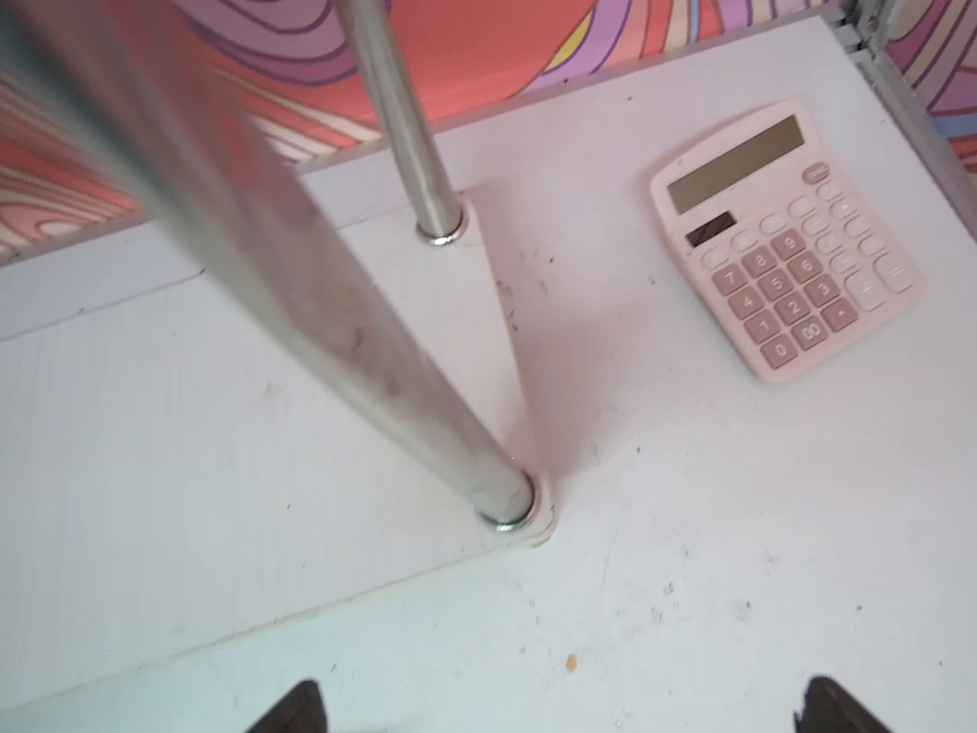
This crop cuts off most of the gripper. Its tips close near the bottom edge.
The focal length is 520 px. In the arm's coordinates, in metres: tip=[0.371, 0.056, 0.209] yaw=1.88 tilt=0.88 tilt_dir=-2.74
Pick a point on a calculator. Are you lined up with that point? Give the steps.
Calculator: pixel (785, 244)
Going straight down, the gripper lands at: (601, 673)
Gap right in the picture ~ 0.123 m
Gap up in the picture ~ 0.235 m
Picture right, in the arm's axes = (cos(yaw), sin(yaw)) = (cos(1.88), sin(1.88)) = (-0.304, 0.953)
Picture up, in the arm's axes = (-sin(yaw), cos(yaw)) = (-0.953, -0.304)
Move = gap right * picture right + gap up * picture up = 0.123 * (-0.304, 0.953) + 0.235 * (-0.953, -0.304) = (-0.261, 0.046) m
Goal = tip + move = (0.371, 0.056) + (-0.261, 0.046) = (0.110, 0.102) m
Distance to move = sqrt((-0.261)**2 + 0.046**2) = 0.265 m
Lined up (within 0.02 m)? 0.265 >= 0.02, so no
